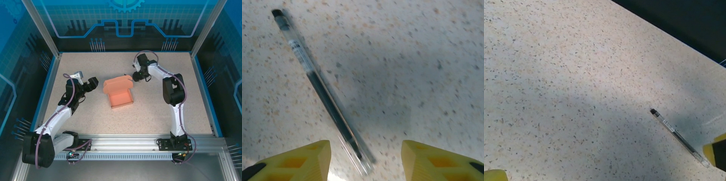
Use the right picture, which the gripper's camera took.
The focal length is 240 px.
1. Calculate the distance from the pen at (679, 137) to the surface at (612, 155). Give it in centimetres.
About 15 cm apart.
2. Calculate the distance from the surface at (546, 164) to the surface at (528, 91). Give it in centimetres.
About 9 cm apart.
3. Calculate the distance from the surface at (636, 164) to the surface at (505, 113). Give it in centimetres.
About 18 cm apart.
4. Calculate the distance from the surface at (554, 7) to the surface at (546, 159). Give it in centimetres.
About 25 cm apart.
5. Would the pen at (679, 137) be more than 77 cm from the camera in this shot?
No
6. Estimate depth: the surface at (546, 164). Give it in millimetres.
Around 262 mm.
